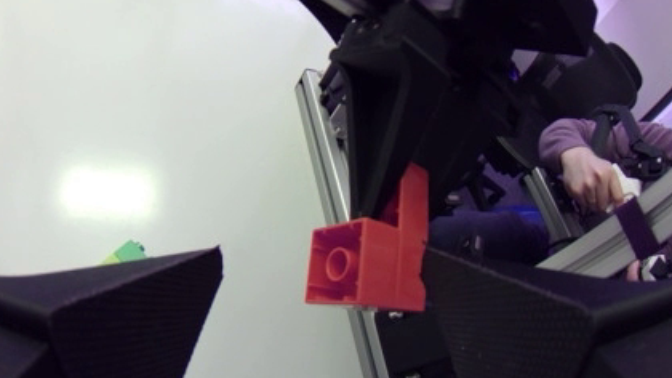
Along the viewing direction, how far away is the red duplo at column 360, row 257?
13.0 centimetres.
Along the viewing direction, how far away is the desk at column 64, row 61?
32.5 centimetres.
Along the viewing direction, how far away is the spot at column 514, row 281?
6.9 centimetres.
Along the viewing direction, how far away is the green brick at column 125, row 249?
24.3 centimetres.
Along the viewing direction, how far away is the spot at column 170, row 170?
33.2 centimetres.
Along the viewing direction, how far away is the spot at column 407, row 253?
14.3 centimetres.
